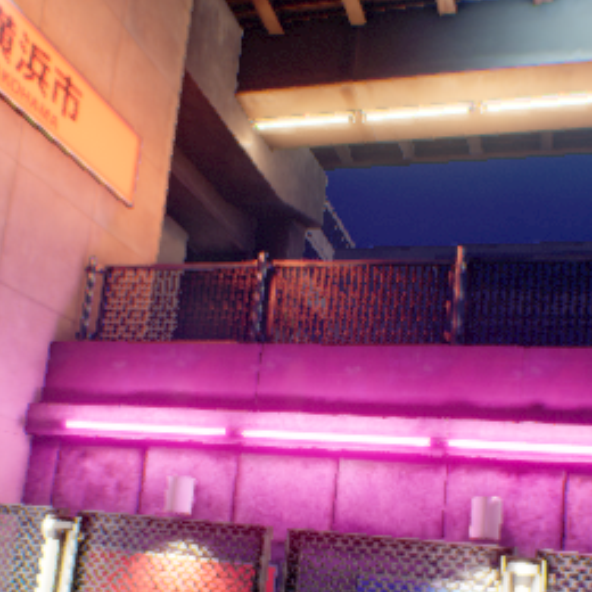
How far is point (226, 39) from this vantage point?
16.0 metres

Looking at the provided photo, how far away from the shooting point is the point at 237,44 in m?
16.5

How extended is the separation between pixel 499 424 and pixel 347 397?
176 cm

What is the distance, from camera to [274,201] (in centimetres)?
1856

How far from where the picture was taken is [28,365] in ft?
30.5

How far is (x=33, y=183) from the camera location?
970cm

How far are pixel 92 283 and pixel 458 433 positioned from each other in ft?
18.3

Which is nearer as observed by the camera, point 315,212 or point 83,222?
point 83,222

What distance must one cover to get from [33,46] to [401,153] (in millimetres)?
12525

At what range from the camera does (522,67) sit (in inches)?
562

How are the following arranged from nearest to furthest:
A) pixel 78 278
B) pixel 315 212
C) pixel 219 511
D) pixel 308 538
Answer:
pixel 308 538
pixel 219 511
pixel 78 278
pixel 315 212

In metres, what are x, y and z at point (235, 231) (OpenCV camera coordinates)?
(-1.46, -1.41, 19.40)

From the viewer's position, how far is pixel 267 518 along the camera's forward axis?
7858 mm

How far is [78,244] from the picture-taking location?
34.2 ft

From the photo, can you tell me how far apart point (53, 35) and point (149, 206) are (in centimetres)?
273

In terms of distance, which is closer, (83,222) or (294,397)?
(294,397)

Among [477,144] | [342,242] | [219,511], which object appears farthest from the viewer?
[342,242]

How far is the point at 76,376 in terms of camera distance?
9.44m

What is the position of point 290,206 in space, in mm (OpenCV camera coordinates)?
(-68, -2000, 19063)

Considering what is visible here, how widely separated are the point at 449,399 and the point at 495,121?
9.67 meters

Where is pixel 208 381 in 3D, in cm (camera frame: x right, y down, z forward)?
(-103, 110, 878)

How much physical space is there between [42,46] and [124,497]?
18.3 feet
